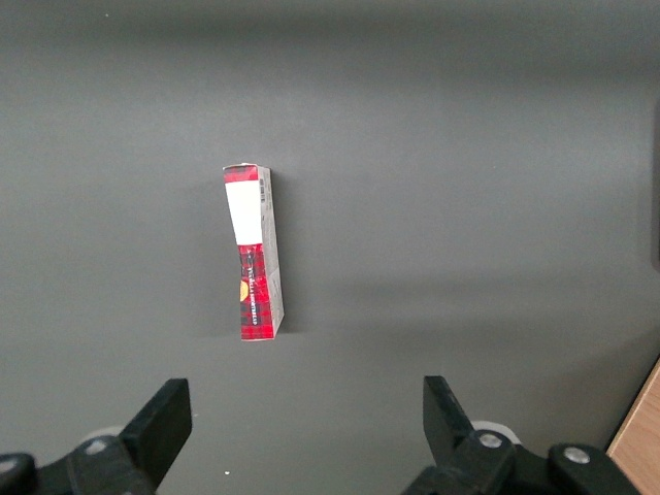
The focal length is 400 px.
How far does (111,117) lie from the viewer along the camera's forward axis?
50.6 cm

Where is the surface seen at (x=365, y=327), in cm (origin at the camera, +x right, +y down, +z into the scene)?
(4.6, 10.4, 55.8)

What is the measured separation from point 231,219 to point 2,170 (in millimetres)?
263

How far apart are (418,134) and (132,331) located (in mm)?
471

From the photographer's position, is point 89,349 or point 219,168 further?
point 89,349

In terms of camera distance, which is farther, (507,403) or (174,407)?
(507,403)

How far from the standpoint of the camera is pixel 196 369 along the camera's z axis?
0.573 m

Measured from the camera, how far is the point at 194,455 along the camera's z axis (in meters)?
0.607

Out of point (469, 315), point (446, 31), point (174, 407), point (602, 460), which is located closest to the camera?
point (602, 460)

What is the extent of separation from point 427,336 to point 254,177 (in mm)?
321

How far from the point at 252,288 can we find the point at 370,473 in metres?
0.355

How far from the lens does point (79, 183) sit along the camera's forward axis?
0.520m

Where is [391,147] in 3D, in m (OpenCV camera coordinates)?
(0.075, -0.135, 0.514)

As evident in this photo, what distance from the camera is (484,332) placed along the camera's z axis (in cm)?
56.0

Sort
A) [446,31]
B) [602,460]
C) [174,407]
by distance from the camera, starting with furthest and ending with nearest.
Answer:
1. [446,31]
2. [174,407]
3. [602,460]

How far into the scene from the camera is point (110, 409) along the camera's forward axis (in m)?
0.583

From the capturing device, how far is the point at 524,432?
60.9 centimetres

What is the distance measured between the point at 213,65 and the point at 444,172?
1.056ft

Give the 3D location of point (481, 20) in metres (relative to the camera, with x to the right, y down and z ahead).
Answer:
(0.181, -0.285, 0.486)

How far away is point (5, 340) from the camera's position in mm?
531

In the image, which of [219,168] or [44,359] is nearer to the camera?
[219,168]

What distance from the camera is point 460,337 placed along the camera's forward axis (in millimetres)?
562

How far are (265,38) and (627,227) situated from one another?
1.752 feet
